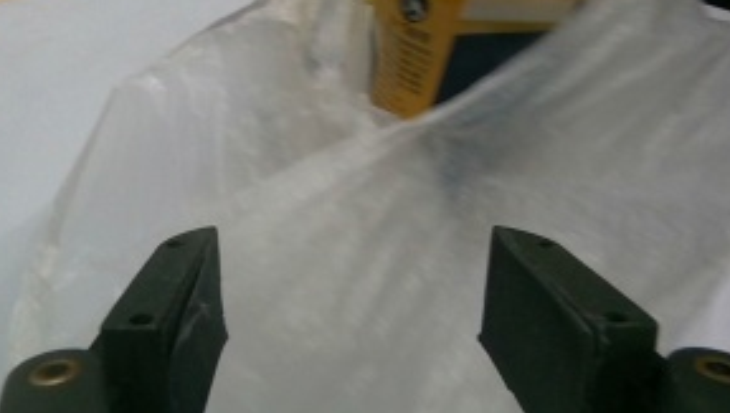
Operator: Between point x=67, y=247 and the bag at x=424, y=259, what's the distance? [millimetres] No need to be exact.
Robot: 150
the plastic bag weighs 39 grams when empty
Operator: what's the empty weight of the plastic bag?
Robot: 39 grams
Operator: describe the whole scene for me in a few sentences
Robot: a crinkly, whitish see-through plastic bag fills most of the view, with a yellow-orange and dark printed package poking out near the top. two dark gripper fingers reach in from the bottom left and right. a pale, plain surface shows at the upper left.
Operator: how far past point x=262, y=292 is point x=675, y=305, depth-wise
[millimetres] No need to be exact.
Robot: 41
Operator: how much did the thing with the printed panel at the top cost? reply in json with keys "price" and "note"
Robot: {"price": null, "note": "can't tell the price from the photo"}
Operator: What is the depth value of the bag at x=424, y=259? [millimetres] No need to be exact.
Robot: 240
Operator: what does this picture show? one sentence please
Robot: a robot gripper's two dark fingers are in front of a whitish plastic bag with a yellow-orange printed package at the top.
